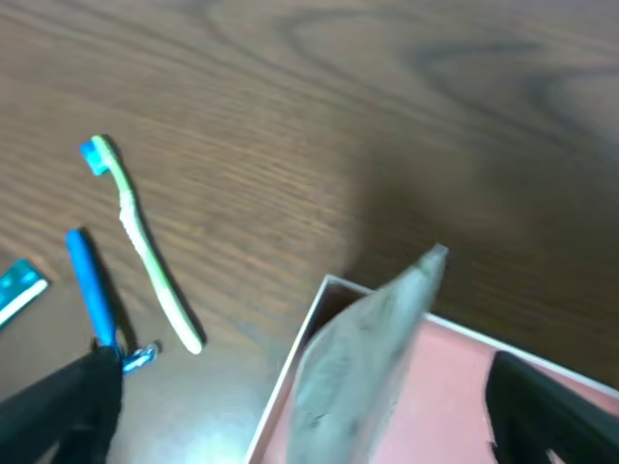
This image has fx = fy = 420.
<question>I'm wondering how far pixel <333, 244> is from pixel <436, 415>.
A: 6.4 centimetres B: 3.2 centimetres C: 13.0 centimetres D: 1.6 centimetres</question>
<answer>C</answer>
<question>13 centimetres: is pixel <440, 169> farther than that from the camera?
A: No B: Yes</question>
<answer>B</answer>
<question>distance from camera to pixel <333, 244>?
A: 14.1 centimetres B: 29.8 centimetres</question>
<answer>B</answer>
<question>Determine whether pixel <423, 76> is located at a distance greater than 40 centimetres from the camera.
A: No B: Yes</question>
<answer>A</answer>
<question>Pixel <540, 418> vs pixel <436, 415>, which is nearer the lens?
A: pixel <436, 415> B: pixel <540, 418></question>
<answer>B</answer>
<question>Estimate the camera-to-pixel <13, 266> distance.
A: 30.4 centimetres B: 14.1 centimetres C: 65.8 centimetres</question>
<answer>A</answer>
